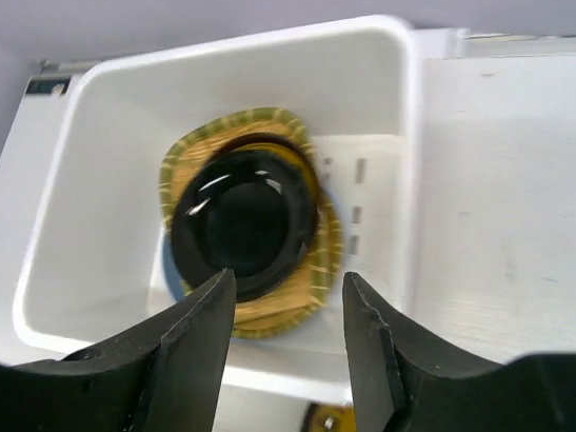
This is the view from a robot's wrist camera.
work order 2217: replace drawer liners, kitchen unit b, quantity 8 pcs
Compared with the point at [203, 421], is the point at [432, 97] closer to the camera? (yes/no)
=> no
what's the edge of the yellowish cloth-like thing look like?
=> striped or checked border
depth check: the point at [502, 154] vs the point at [267, 0], which is farther
Tell me briefly.
=> That would be the point at [267, 0].
Find the distance between the light blue plate at pixel [167, 277] and the camera. Report lengths in cm. Tell me briefly.
=> It's about 44.5 centimeters away.
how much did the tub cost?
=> can't tell from the photo
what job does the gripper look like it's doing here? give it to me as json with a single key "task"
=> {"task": "moving items into or out of a container"}
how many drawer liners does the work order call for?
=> 8 pcs
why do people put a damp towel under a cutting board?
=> it keeps the board from sliding around while you chop.
Which sits closer to the camera, the glossy top black plate at pixel [245, 223] or the white plastic bin at pixel [411, 134], in this frame? Tell me briefly.
=> the white plastic bin
